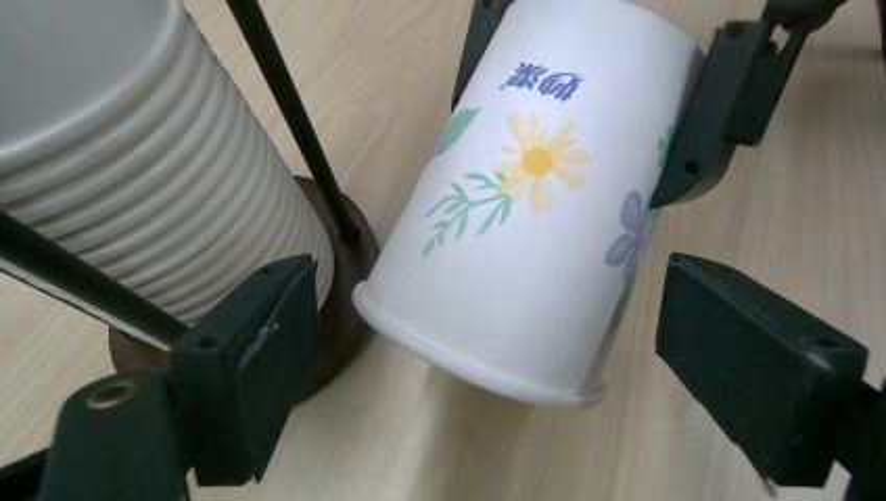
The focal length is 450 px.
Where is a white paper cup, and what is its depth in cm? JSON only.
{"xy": [496, 284], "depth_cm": 8.8}
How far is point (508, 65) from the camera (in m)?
0.097
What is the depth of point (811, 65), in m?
0.231
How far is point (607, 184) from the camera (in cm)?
9.1
